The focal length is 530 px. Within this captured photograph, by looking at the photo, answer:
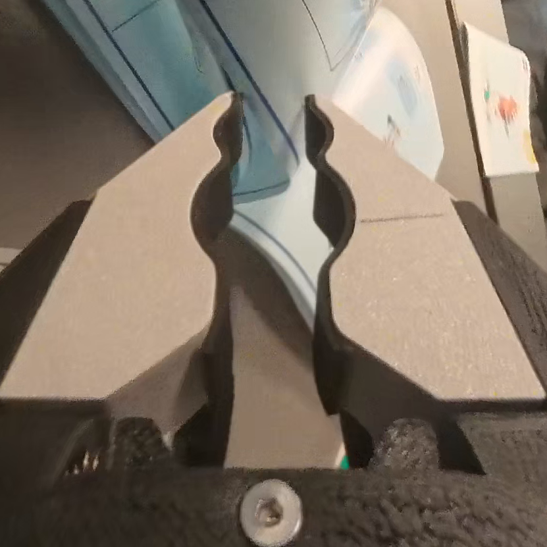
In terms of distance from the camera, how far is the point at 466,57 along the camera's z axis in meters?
0.400

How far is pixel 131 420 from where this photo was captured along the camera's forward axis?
68 millimetres

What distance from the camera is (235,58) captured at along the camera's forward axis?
13.3 cm

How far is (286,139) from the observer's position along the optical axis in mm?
151

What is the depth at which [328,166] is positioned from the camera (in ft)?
0.336

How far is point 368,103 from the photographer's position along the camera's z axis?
23.7 centimetres

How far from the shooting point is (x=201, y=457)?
0.614 feet

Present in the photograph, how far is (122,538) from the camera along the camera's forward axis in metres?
0.056

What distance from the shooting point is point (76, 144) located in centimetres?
14.8
